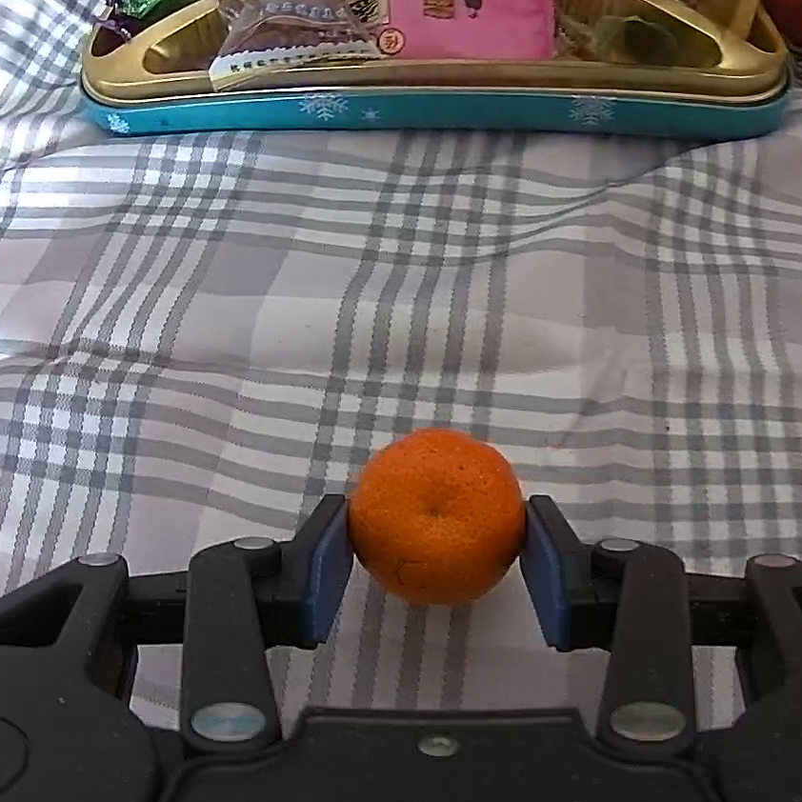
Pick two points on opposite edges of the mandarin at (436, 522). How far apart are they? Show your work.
Real span ≈ 3.7 cm
Edges: (436, 429), (436, 606)
Span in pixels = 606 − 429 = 177 px
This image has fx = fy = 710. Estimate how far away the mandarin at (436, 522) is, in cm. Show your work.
Depth = focal length × real span / span in pixels = 710 × 3.7 / 177 = 14.8 cm
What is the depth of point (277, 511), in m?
0.183
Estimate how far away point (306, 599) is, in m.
0.098
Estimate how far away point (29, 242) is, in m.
0.236
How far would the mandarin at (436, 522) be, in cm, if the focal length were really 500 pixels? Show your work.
Depth = focal length × real span / span in pixels = 500 × 3.7 / 177 = 10.5 cm
